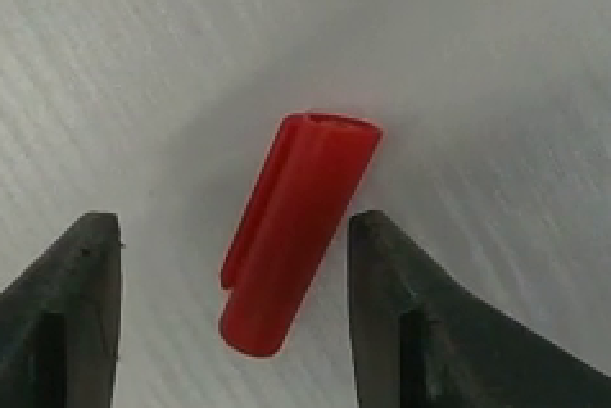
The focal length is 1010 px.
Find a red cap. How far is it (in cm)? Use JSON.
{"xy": [317, 162], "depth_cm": 15.1}
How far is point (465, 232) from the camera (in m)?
0.159
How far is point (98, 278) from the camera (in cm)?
12.3
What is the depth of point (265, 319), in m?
0.160
